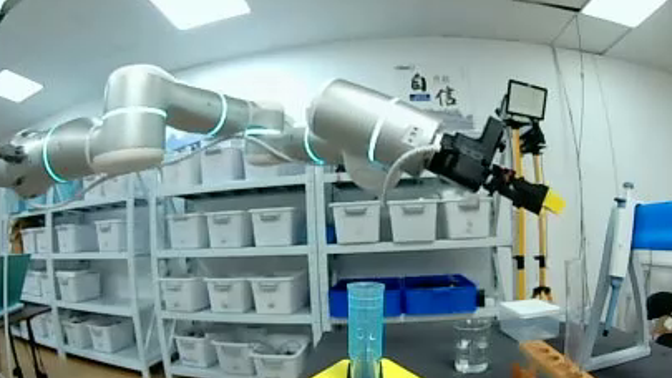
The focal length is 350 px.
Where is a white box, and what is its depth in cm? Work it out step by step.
Pixel: (354, 218)
Edge pixels: (334, 222), (379, 222)
Span in the image = 379 - 334 = 45 px
True span ~ 25.4 cm
Distance from the camera = focal length * true span / span in the image = 350 * 25.4 / 45 = 197.6 cm
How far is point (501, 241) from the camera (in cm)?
194.8
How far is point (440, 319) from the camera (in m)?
1.923
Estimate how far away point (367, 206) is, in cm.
196.6
